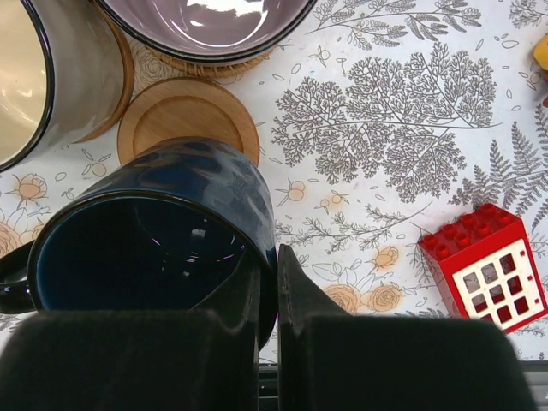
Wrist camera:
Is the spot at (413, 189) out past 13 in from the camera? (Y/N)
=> N
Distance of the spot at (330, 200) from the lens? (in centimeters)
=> 24.6 cm
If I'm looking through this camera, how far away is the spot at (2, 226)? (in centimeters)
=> 22.9 cm
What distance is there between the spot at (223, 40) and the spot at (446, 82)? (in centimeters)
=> 14.8 cm
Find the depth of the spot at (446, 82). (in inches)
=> 8.8 in
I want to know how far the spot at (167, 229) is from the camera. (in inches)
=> 7.5 in
